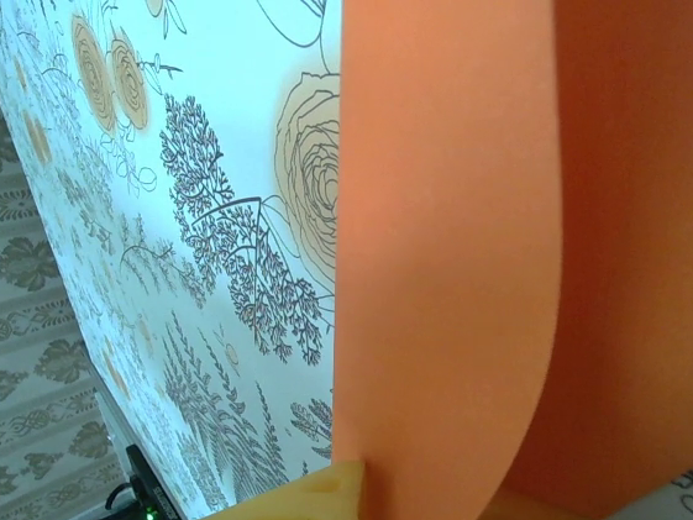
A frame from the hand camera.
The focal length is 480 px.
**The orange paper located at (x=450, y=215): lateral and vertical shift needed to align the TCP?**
right 1 cm, up 6 cm

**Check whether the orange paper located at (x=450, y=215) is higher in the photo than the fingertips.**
yes

